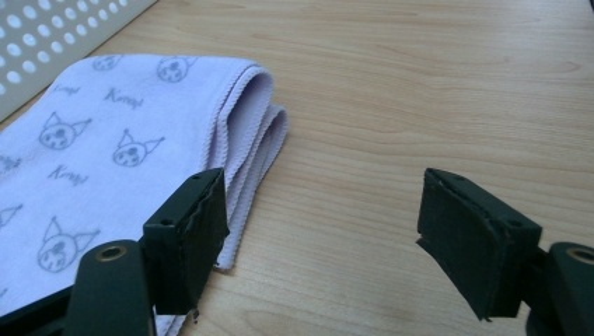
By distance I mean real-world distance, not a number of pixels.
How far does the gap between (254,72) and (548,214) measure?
0.162 m

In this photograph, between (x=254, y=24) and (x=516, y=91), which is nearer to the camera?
(x=516, y=91)

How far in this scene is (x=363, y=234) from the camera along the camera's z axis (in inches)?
5.97

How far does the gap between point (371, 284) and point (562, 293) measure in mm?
89

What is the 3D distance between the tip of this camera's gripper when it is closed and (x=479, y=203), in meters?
0.053

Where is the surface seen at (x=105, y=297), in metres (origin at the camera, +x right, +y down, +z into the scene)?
(-0.033, 0.023, 0.053)

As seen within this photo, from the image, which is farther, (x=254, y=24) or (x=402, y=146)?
(x=254, y=24)

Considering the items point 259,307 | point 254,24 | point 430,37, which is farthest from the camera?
point 254,24

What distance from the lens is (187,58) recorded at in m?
0.186

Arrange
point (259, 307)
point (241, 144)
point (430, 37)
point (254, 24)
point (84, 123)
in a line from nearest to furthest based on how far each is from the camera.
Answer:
point (259, 307) < point (241, 144) < point (84, 123) < point (430, 37) < point (254, 24)

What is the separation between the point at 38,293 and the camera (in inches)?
5.17

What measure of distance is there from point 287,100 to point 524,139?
150mm

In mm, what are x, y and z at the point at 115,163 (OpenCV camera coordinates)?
(-99, -2, 166)

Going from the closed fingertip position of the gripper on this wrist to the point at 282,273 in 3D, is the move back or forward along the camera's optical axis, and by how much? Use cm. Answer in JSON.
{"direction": "forward", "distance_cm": 3.2}

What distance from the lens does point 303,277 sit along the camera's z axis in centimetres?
14.2

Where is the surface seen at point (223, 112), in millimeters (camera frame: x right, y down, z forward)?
(-37, -28, 153)

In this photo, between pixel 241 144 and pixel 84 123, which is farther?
pixel 84 123

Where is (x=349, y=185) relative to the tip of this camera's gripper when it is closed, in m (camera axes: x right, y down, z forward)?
(0.021, 0.003, 0.058)

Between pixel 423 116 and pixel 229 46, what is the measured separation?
18.2cm

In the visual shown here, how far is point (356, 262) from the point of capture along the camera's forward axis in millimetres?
143

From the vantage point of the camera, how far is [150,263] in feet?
0.218

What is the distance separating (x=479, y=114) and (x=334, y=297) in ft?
0.480

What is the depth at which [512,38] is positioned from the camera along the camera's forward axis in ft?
0.773

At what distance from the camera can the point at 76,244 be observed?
141mm

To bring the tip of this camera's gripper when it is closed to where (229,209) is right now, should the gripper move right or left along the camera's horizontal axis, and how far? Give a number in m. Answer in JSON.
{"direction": "left", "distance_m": 0.043}

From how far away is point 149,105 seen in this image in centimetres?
18.2

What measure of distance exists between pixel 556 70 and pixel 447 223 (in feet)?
0.666
